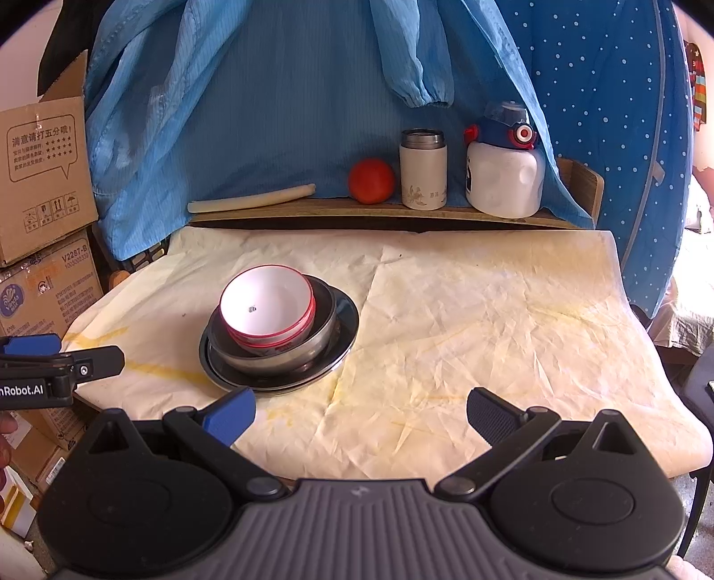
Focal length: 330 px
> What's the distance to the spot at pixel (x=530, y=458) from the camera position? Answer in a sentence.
Measured from the camera, the spot at pixel (x=530, y=458) is 64 mm away.
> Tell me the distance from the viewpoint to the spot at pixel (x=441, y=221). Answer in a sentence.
Seen from the camera, the spot at pixel (x=441, y=221) lies at a depth of 478 mm.
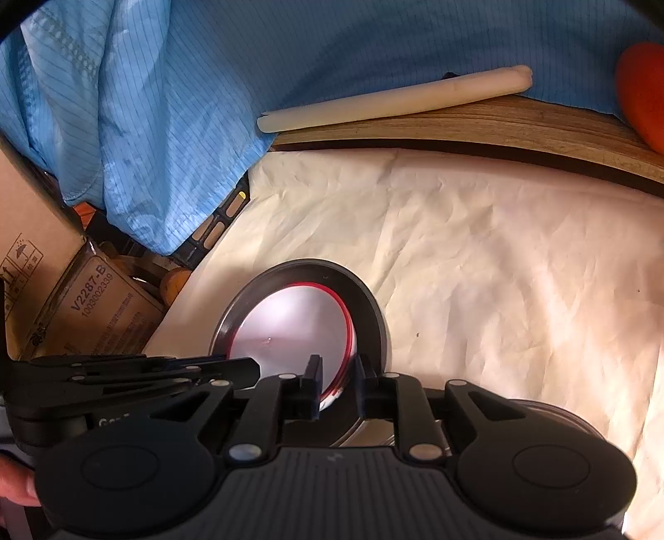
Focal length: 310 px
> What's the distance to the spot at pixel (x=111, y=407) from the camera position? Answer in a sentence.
Measured from the camera, the spot at pixel (x=111, y=407) is 80 mm away.
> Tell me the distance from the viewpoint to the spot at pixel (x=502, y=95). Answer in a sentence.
Seen from the camera, the spot at pixel (x=502, y=95) lies at a depth of 163 mm.
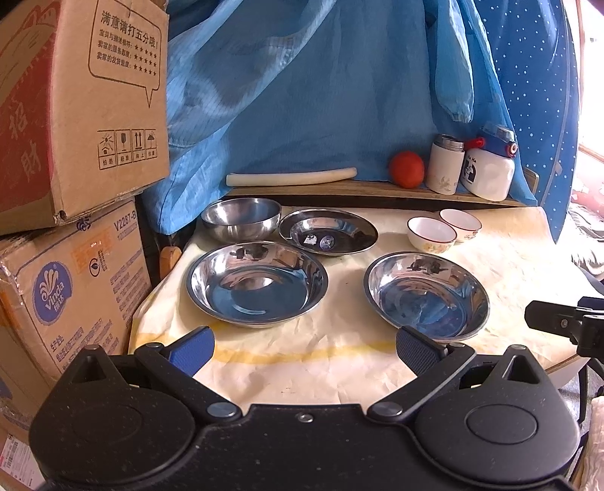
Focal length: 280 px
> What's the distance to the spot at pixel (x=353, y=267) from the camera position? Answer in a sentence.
Measured from the camera, the spot at pixel (x=353, y=267) is 395 mm away.
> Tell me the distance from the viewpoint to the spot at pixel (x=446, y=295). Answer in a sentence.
Seen from the camera, the spot at pixel (x=446, y=295) lies at a depth of 338 mm.
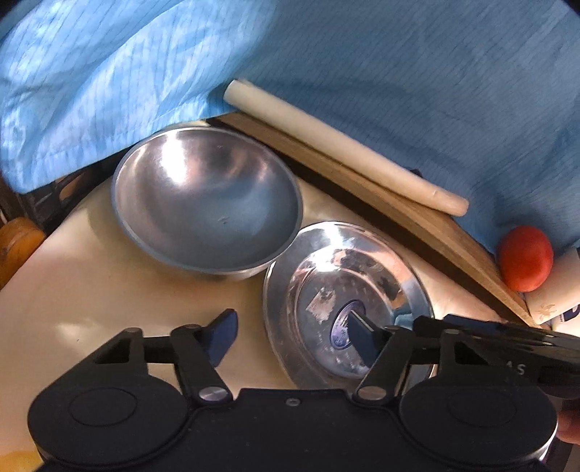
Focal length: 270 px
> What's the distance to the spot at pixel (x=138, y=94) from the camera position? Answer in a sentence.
Measured from the camera, the spot at pixel (x=138, y=94) is 125 mm away.
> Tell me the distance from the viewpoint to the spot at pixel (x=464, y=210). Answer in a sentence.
Seen from the camera, the spot at pixel (x=464, y=210) lies at a depth of 222 mm.
